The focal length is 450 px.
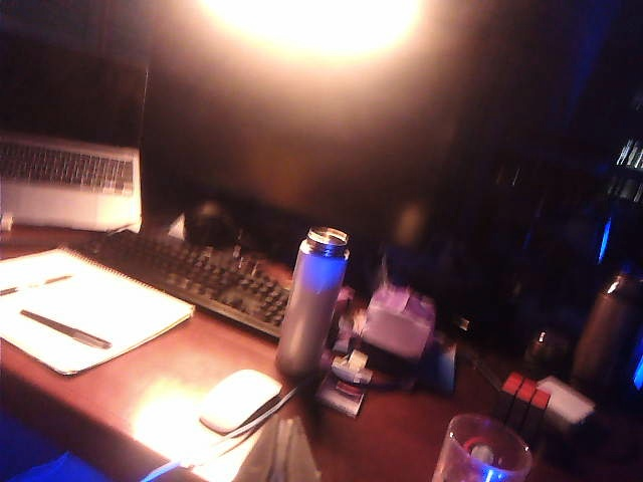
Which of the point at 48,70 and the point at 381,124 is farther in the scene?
the point at 48,70

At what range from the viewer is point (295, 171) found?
0.98m

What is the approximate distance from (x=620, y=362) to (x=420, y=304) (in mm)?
350

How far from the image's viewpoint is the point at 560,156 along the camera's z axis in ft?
2.82

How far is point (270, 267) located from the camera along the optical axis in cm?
95.8

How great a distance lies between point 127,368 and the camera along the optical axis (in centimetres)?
57.2

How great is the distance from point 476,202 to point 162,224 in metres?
0.68

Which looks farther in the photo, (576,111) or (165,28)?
(165,28)

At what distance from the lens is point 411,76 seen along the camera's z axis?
85.0cm

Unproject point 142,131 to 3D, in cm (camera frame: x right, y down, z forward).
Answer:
(-45.2, -26.8, 110.3)

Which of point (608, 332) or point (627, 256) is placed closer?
point (608, 332)

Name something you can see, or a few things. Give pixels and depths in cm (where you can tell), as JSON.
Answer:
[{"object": "tall white bottle", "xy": [312, 302], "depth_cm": 61.1}, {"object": "open notebook", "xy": [85, 312], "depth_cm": 65.5}, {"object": "glass cup", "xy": [481, 453]}, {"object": "white mouse", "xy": [239, 399], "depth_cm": 54.6}, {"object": "keyboard", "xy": [202, 276], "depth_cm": 80.4}]

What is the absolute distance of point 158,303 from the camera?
28.41 inches

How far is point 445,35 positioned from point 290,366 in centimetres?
62.8

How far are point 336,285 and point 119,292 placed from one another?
1.187 feet

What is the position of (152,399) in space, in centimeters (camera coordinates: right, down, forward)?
(-20.5, 18.1, 52.9)

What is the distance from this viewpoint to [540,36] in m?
0.81

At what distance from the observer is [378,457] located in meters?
0.52
